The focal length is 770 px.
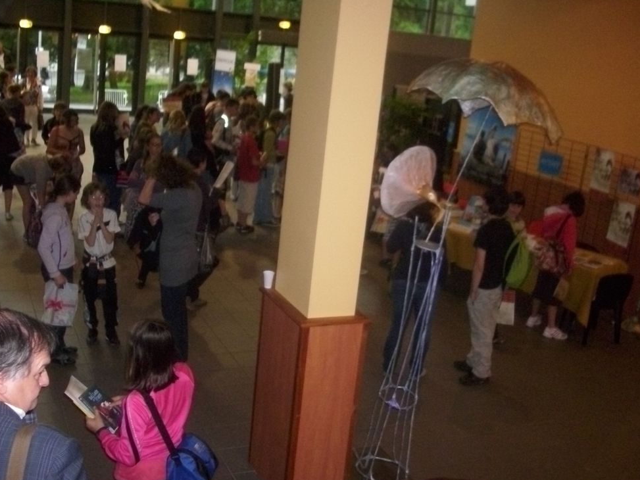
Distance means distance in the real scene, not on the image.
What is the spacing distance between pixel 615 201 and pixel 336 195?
233 inches

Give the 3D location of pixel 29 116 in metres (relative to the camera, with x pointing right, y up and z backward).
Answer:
(-5.89, 2.50, -15.64)

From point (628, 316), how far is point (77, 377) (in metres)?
5.93

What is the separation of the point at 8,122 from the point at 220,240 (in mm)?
3017

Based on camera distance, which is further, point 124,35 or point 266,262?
point 124,35

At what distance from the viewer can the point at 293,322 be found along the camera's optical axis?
4.16 m

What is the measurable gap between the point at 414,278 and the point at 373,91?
2.48m

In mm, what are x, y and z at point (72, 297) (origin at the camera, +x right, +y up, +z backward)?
(-1847, -430, -5758)

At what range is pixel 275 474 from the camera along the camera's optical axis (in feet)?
14.7

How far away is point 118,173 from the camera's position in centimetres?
951

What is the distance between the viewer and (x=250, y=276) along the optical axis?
345 inches

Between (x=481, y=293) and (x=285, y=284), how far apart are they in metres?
2.31

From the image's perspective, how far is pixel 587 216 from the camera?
9373mm

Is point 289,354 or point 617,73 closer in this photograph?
point 289,354

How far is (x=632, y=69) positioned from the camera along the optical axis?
343 inches

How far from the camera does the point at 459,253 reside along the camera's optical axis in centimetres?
872

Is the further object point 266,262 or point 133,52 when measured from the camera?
point 133,52

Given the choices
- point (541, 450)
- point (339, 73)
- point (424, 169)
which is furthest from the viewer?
point (541, 450)

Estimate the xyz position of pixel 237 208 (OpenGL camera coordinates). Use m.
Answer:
(-1.15, 0.44, -10.73)

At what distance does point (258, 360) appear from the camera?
181 inches

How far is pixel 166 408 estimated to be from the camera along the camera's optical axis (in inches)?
127

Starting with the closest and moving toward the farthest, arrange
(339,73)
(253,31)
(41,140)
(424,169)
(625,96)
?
1. (339,73)
2. (424,169)
3. (625,96)
4. (41,140)
5. (253,31)

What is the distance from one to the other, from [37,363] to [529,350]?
238 inches
